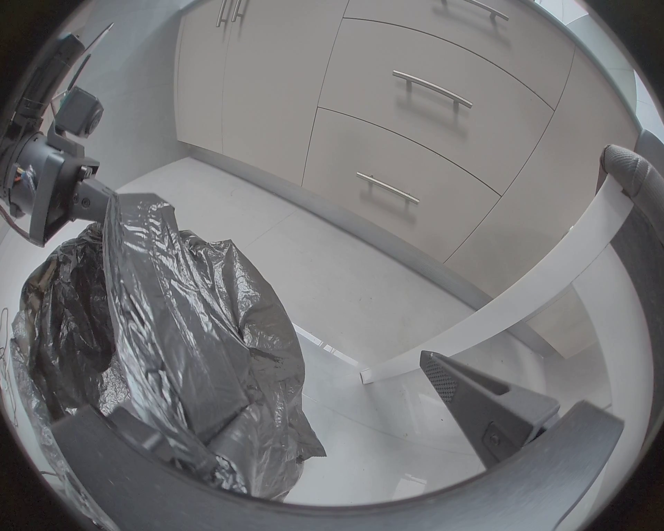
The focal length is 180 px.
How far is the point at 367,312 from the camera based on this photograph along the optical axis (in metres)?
0.42

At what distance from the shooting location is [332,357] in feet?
1.09

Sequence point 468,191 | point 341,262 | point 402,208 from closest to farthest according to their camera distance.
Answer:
point 468,191, point 402,208, point 341,262

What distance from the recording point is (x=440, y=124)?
0.26m

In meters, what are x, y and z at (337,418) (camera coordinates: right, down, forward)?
(0.007, 0.271, 0.260)

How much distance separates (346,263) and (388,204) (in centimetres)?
19.4

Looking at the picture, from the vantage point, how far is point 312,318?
14.77 inches

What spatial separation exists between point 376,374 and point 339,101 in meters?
0.55

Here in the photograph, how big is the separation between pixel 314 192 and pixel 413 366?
1.548 feet

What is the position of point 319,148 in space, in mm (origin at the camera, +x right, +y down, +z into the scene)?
(-33, -293, 399)

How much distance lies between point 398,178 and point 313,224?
0.30 meters

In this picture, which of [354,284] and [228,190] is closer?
[354,284]

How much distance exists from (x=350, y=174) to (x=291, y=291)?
0.32 m

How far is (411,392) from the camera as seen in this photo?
31.5cm

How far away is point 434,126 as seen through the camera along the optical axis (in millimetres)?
263

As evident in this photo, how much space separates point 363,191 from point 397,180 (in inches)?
3.52

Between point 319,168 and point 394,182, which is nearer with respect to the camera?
point 394,182

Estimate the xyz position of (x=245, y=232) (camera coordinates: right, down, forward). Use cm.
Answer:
(-25.2, -9.6, 47.9)

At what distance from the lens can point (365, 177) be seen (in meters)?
0.38

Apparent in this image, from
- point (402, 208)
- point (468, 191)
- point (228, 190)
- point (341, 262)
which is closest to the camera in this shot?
point (468, 191)

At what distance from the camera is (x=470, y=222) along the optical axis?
342 mm

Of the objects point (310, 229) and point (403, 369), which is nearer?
point (403, 369)

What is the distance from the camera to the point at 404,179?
361 millimetres
